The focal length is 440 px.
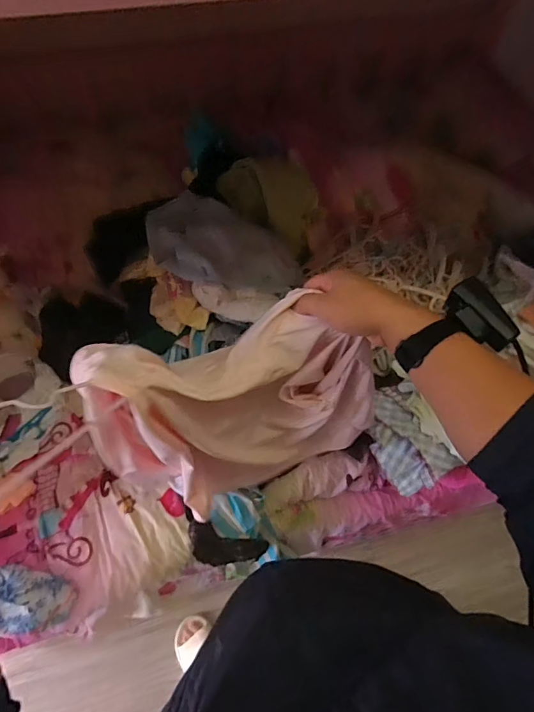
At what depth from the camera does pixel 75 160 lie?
1384mm

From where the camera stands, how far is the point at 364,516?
1.022 metres

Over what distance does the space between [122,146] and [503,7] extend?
1460 millimetres

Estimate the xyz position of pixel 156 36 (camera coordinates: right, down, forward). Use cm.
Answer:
(-36.1, -104.2, 142.5)

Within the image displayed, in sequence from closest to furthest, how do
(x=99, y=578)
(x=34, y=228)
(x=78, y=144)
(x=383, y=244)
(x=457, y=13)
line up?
1. (x=99, y=578)
2. (x=383, y=244)
3. (x=34, y=228)
4. (x=78, y=144)
5. (x=457, y=13)

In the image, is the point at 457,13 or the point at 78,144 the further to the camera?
the point at 457,13

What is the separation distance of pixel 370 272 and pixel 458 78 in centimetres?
127.5

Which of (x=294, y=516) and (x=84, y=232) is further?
(x=84, y=232)

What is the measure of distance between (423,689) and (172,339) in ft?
2.973

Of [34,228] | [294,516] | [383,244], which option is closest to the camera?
[294,516]

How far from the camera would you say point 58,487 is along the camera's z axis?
3.119ft

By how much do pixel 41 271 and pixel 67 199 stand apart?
278 millimetres

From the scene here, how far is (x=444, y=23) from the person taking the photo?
5.546 ft

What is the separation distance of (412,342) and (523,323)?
0.723 m

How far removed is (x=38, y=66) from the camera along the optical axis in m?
1.326

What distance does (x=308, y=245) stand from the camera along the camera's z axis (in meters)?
1.134

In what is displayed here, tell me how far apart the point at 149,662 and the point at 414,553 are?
95.9 centimetres

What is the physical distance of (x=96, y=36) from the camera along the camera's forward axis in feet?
4.464

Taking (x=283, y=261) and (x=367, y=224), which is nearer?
(x=283, y=261)

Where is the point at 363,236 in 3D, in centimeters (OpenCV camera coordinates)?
(25.4, -31.5, 115.4)

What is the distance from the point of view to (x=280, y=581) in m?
0.394

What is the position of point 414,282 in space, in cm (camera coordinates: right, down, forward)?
(35.7, -17.8, 106.1)

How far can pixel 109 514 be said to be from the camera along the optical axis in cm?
89.8
